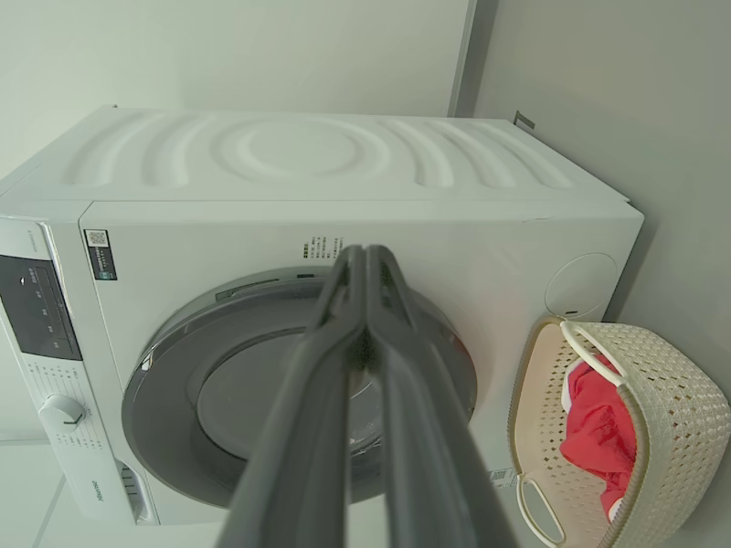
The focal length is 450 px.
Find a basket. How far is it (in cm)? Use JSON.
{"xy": [676, 405], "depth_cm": 41.5}
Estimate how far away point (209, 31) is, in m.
0.95
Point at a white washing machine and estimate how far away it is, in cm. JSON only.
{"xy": [164, 229], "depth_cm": 48.7}
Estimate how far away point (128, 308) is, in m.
0.52
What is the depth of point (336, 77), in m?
1.02
